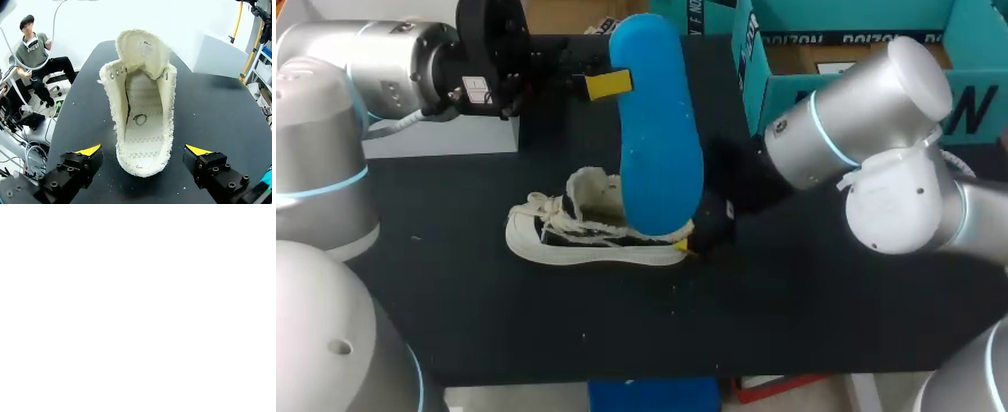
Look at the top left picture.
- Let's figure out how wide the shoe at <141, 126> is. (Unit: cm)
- approximately 8.1 cm
